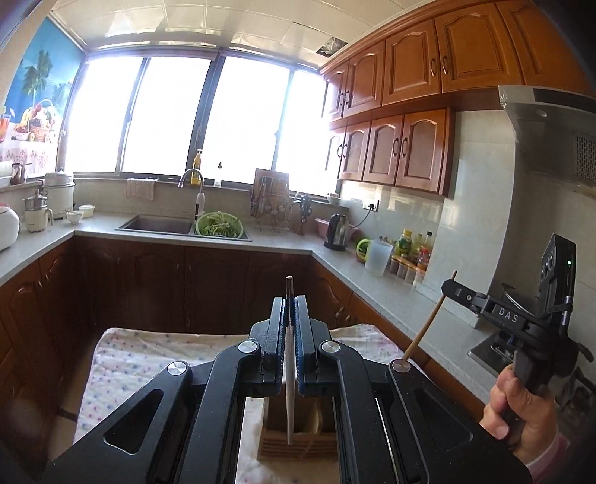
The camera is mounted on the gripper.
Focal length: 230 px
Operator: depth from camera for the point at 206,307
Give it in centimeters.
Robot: Close to 124.1 centimeters.
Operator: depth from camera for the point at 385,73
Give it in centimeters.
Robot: Close to 93.2 centimeters.
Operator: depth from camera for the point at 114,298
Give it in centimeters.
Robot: Close to 103.6 centimeters.
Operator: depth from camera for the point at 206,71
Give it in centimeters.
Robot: Close to 144.1 centimeters.
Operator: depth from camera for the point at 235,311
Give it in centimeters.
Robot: Close to 130.7 centimeters.
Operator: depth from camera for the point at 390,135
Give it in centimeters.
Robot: Close to 110.3 centimeters.
